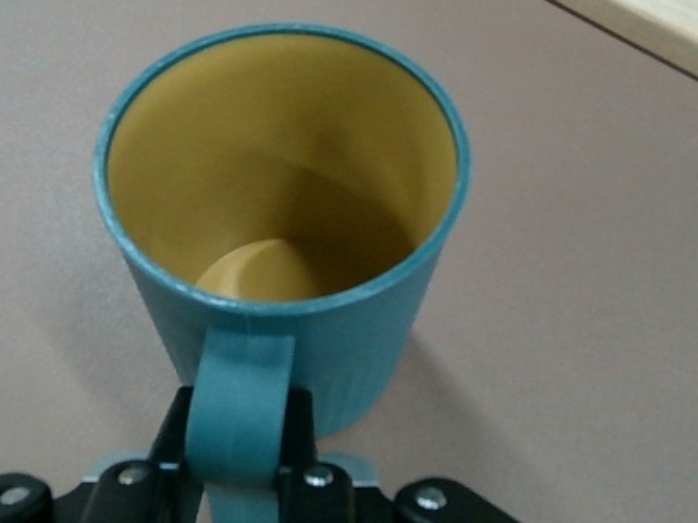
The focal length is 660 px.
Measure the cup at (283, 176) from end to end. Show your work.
Real size ≈ 10.9 cm
Opposite edges: (233, 29), (364, 410)
Size in the image = sqrt((364 - 233)^2 + (410 - 29)^2) = 403 px
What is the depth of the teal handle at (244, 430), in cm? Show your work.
Real size ≈ 1.8 cm
Opposite edges: (189, 425), (281, 434)
Size in the image = sqrt((281 - 189)^2 + (434 - 425)^2) = 92 px
Distance = focal length * real size / size in the image = 660 * 1.8 / 92 = 12.9 cm
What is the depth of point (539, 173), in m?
0.262
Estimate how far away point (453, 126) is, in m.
0.148
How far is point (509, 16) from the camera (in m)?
0.323
